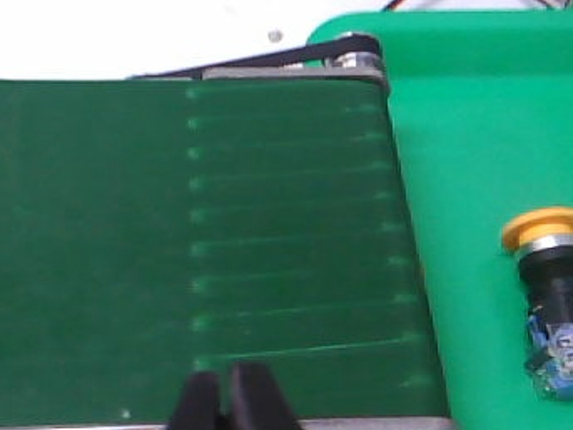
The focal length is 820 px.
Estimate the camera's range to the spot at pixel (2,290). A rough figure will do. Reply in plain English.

Its depth is about 28cm.

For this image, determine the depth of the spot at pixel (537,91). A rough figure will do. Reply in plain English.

45cm from the camera.

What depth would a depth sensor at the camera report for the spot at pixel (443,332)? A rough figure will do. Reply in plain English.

About 37cm.

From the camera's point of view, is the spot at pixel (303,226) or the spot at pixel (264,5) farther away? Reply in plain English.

the spot at pixel (264,5)

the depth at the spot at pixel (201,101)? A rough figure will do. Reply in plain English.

34cm or so.

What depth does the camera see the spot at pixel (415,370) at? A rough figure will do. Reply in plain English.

Somewhere near 28cm.

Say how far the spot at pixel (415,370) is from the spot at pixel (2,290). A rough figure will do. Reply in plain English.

15cm

